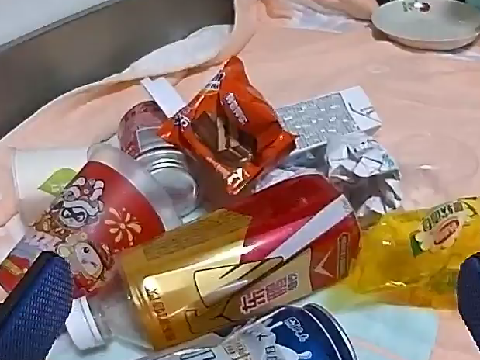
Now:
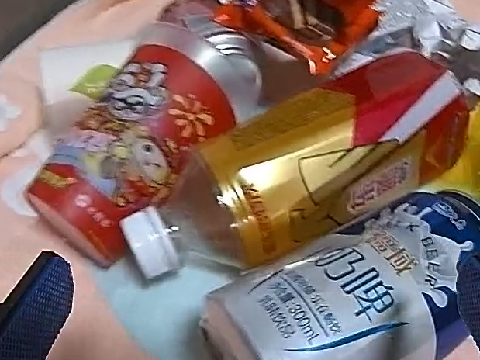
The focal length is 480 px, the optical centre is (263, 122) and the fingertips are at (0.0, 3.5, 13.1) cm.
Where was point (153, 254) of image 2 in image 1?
[82, 334]
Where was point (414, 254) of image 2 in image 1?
[256, 358]
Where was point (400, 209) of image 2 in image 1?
[262, 319]
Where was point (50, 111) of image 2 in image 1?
[21, 204]
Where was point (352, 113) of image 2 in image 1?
[243, 234]
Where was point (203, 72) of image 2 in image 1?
[135, 189]
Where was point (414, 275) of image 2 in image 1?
out of view
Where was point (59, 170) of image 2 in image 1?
[17, 261]
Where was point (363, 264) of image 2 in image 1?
out of view
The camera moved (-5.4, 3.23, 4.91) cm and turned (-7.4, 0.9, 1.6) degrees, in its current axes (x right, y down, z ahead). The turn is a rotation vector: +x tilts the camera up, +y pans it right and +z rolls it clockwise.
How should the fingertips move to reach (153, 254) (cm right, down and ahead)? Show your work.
In image 1: (82, 334)
Lens distortion: too large to triangulate
Depth by eye: about 19.4 cm
Right of the camera: about -4.7 cm
Down from the camera: about 5.6 cm
Offset = (right, down, depth) - fingertips = (-4.7, 5.6, 19.4) - (0.0, 3.5, 13.1) = (-4.7, 2.1, 6.3) cm
If I closed now, would that point be between the fingertips? no
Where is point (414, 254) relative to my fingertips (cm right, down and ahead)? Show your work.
In image 1: (256, 358)
Lens distortion: large, but it has little effect on this depth
Without the rotation = (256, 358) rotated by (7.4, -0.9, -1.6) degrees = (254, 285)
Parallax in x = 254 - 414 = -160 px
Pixels from centre = 254 - 263 = -9 px
Depth = (focal length * move right - pixels from centre * move ahead) / parallax = (480 * (-5.4) - (-9) * 4.91) / (-160) = (-2592 - (-44.19)) / (-160) = -2547.81 / (-160) = 15.9 cm
Right of the camera: about 5.3 cm
Down from the camera: about 4.7 cm
Offset = (right, down, depth) - fingertips = (5.3, 4.7, 15.9) - (0.0, 3.5, 13.1) = (5.3, 1.2, 2.8) cm
If I closed now, would that point be between the fingertips? no
